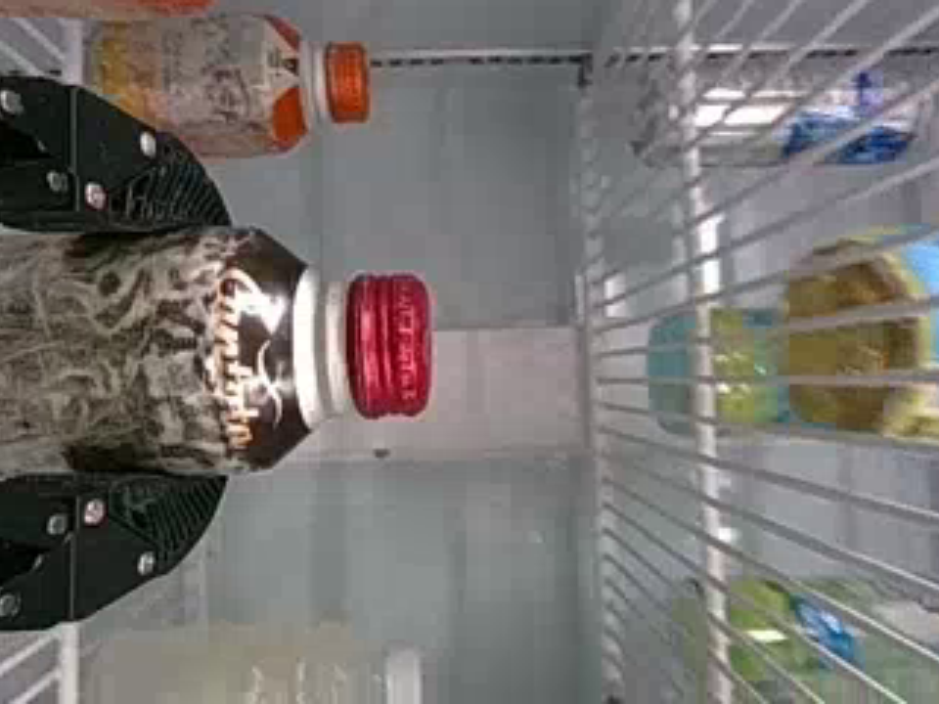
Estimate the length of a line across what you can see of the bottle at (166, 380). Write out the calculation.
Physical span ≈ 5.7 cm
Edge pixels: (163, 237), (169, 471)
Apparent span = √((169 - 163)² + (471 - 237)²) = 234 px
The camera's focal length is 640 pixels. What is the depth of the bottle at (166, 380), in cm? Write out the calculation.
Depth = focal length × physical span / apparent span = 640 × 5.7 / 234 = 15.6 cm
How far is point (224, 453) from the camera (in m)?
0.155
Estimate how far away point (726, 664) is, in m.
0.254
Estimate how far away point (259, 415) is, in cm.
15.6
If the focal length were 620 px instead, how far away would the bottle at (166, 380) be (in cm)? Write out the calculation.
Depth = focal length × physical span / apparent span = 620 × 5.7 / 234 = 15.1 cm
